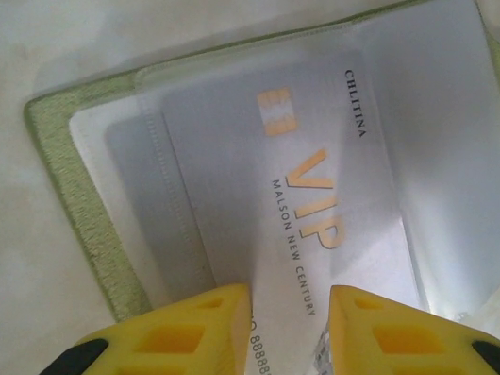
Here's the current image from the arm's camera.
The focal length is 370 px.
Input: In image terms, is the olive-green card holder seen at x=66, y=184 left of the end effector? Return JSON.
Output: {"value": true}
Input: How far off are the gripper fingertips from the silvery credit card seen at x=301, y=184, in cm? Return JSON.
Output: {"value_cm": 3.0}
